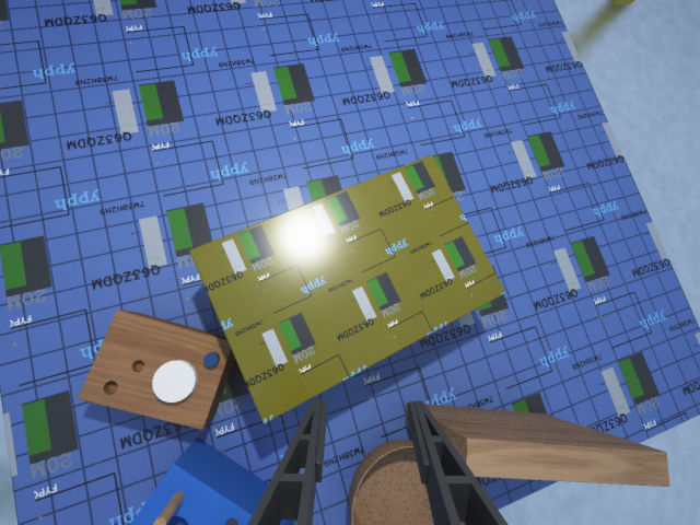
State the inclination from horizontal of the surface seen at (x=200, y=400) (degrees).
approximately 0 deg
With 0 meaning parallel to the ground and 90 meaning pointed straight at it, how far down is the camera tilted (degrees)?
approximately 75 deg
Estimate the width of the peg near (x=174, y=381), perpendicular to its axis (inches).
approximately 1.4 inches
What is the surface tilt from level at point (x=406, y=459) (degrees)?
approximately 0 deg
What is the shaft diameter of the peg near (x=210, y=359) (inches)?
approximately 0.5 inches
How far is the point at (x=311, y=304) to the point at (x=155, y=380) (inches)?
approximately 6.0 inches
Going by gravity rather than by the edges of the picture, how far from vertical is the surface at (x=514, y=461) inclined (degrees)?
approximately 90 deg
